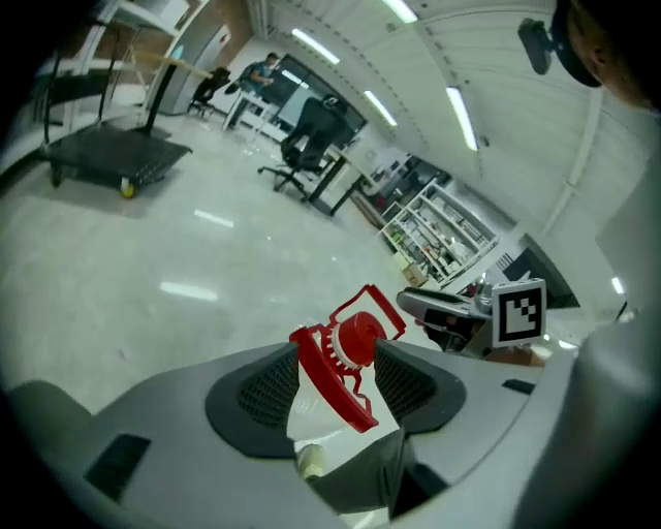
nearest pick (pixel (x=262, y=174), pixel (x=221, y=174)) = pixel (x=221, y=174)
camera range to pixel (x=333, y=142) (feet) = 4.5
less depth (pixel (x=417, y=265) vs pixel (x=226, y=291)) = pixel (x=226, y=291)
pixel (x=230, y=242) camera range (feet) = 2.5
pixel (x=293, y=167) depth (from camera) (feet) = 4.9
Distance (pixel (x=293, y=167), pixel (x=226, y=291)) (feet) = 4.9
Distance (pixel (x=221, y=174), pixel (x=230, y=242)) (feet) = 2.9
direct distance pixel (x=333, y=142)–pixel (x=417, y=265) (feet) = 8.4
